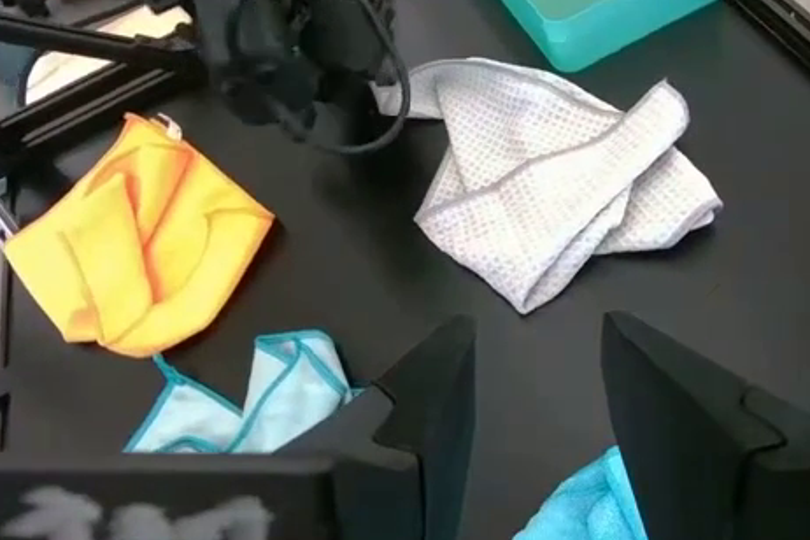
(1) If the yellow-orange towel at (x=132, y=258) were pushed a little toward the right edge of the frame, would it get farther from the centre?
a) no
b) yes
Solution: a) no
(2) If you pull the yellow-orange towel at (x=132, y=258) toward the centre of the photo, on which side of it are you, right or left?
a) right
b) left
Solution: a) right
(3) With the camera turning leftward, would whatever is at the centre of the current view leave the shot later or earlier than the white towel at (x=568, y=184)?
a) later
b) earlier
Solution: a) later
